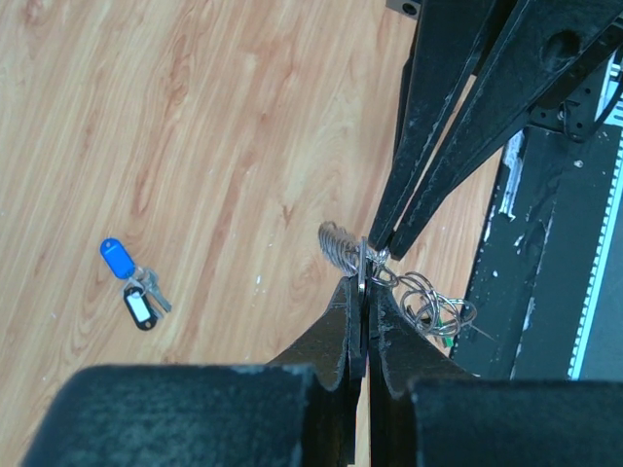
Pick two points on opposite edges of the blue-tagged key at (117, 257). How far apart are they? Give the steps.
Real size ≈ 4.8 cm
Edges: (105, 240), (130, 276)
Size in pixels = √((130 - 105)² + (276 - 240)²) = 44 px
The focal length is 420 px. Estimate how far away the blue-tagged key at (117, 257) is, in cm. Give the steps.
Distance = focal length · real size / size in pixels = 420 · 4.8 / 44 = 45.8 cm
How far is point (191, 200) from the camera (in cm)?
45.0
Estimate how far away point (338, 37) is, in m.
0.47
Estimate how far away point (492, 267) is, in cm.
44.0
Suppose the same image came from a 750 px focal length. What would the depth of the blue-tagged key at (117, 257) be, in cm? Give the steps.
Distance = focal length · real size / size in pixels = 750 · 4.8 / 44 = 81.8 cm
